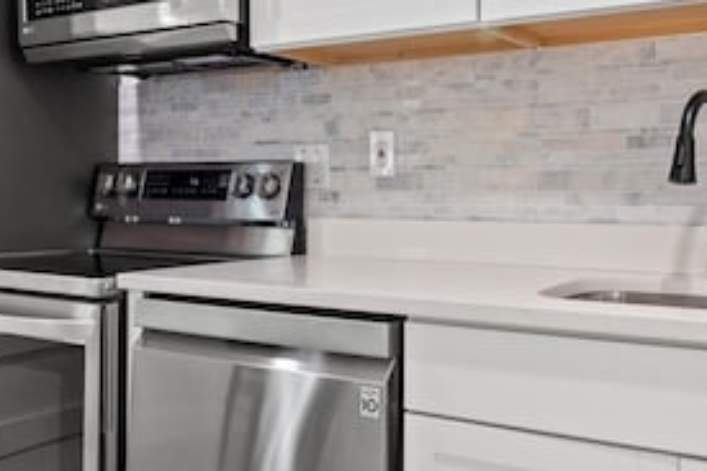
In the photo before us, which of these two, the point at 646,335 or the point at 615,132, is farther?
the point at 615,132

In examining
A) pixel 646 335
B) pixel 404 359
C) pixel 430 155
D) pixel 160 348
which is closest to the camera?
pixel 646 335

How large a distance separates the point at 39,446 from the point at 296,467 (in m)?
0.71

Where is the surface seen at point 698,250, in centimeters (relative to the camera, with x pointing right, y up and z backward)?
(75, -3, -171)

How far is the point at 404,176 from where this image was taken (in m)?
2.15

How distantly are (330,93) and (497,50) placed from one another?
52 cm

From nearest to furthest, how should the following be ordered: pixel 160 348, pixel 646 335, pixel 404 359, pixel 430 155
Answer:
pixel 646 335 < pixel 404 359 < pixel 160 348 < pixel 430 155

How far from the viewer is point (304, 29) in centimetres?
193

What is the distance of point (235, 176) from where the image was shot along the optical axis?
2361 millimetres

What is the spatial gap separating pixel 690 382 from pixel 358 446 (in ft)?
1.88

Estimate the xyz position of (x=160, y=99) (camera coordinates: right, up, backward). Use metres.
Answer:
(-0.59, 0.43, -2.66)

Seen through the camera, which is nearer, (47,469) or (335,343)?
(335,343)

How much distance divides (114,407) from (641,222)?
1195 mm

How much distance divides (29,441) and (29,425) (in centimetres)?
3

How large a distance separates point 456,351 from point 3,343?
1.13m

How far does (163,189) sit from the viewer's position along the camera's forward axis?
250 cm

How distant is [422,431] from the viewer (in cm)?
139

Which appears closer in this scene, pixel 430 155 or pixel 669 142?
pixel 669 142

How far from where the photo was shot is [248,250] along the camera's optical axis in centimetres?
233

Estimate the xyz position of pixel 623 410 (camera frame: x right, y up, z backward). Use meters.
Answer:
(0.40, -0.25, -1.18)

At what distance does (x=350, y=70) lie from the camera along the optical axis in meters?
2.24

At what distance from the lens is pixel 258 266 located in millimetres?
1952

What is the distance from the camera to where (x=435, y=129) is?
210 cm
